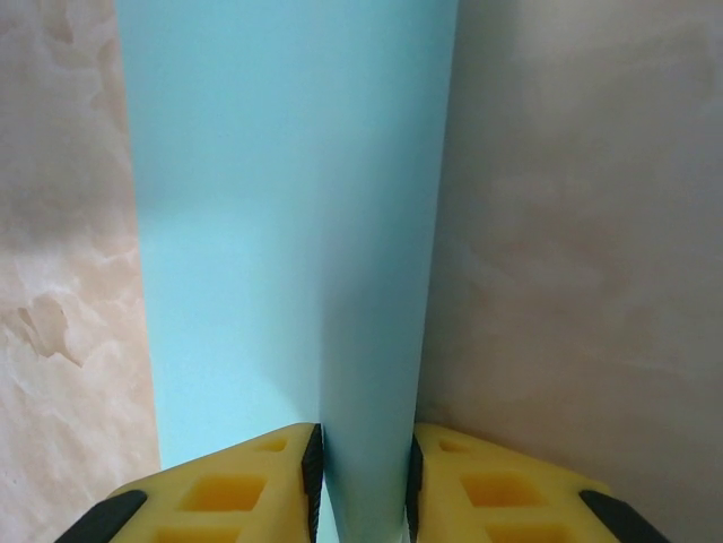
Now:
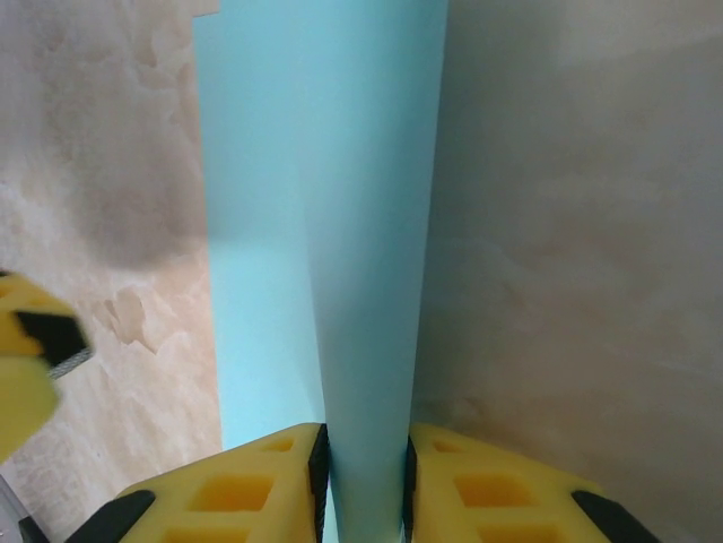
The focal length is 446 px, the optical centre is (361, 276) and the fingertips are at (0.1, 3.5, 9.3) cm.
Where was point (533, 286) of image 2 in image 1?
[501, 285]
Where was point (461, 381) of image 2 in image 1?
[429, 385]
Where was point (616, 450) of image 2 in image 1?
[587, 452]
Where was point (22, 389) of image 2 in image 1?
out of view
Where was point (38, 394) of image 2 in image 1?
out of view
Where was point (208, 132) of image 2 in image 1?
[137, 119]
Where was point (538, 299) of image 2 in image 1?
[506, 298]
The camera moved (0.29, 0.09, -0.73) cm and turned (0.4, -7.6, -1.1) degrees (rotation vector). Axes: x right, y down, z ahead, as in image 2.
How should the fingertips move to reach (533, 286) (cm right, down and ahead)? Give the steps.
Match in image 1: (501, 285)
Lens distortion: small
With the camera's turn undone = (501, 285) rotated by (-0.4, 7.6, 1.1) degrees = (569, 292)
Parallax in x = 569 − 533 = 36 px
Pixels from centre = 569 − 361 = 208 px
Depth = (focal length × move right − pixels from centre × move ahead) ÷ parallax = (446 × 0.29 − 208 × (-0.73)) ÷ 36 = (129.34 − (-151.84)) ÷ 36 = 281.18 ÷ 36 = 7.8 cm
Right of the camera = (x − centre x) × depth ÷ focal length = (533 − 361) × 7.8 ÷ 446 = 3.0 cm
Down from the camera = (y − centre y) × depth ÷ focal length = (286 − 276) × 7.8 ÷ 446 = 0.2 cm
From the fingertips = (right, down, depth) − fingertips = (3.0, 0.2, 7.8) − (0.1, 3.5, 9.3) = (2.9, -3.3, -1.5) cm
Is that point where the fingertips would close? no
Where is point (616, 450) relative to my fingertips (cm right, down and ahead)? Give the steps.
Match in image 1: (587, 452)
Lens distortion: small
With the camera's turn undone = (587, 452) rotated by (-0.4, 7.6, 1.1) degrees = (664, 475)
Parallax in x = 664 − 616 = 48 px
Pixels from centre = 664 − 361 = 303 px
Depth = (focal length × move right − pixels from centre × move ahead) ÷ parallax = (446 × 0.29 − 303 × (-0.73)) ÷ 48 = (129.34 − (-221.19)) ÷ 48 = 350.53 ÷ 48 = 7.3 cm
Right of the camera = (x − centre x) × depth ÷ focal length = (616 − 361) × 7.3 ÷ 446 = 4.2 cm
Down from the camera = (y − centre y) × depth ÷ focal length = (450 − 276) × 7.3 ÷ 446 = 2.8 cm
From the fingertips = (right, down, depth) − fingertips = (4.2, 2.8, 7.3) − (0.1, 3.5, 9.3) = (4.1, -0.7, -2.0) cm
Is that point where the fingertips would close? maybe
